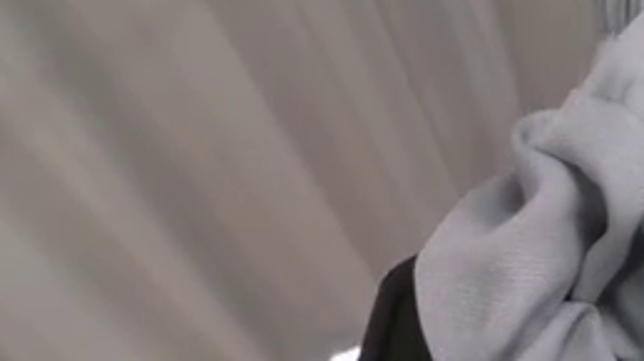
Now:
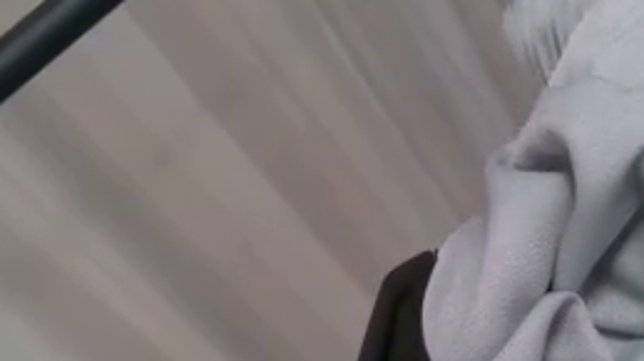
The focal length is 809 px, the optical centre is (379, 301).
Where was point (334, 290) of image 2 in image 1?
[304, 205]
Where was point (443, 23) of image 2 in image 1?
out of view
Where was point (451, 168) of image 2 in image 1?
[440, 98]
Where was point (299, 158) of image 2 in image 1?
[289, 64]
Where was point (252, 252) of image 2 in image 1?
[226, 154]
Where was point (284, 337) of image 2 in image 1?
[247, 245]
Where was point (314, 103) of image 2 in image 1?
[312, 9]
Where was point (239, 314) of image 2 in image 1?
[205, 216]
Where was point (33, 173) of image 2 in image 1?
[8, 36]
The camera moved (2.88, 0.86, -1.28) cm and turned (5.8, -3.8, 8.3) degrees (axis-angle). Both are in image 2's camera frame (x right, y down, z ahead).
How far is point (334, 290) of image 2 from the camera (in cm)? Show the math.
Same point in image 1: (304, 205)
Lens distortion: small
Without the rotation = (304, 205) rotated by (-5.8, 3.8, -8.3) degrees = (351, 295)
Shift in x = 351 - 334 = 17 px
Pixels from centre = 351 - 379 = -28 px
Depth = (focal length * move right - pixels from centre * move ahead) / shift = (809 * 2.88 - (-28) * (-1.28)) / 17 = (2329.92 - 35.84) / 17 = 2294.08 / 17 = 134.9 cm
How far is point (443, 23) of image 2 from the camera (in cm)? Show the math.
Same point in image 1: out of view, so can't triangulate
Depth: about 125.6 cm
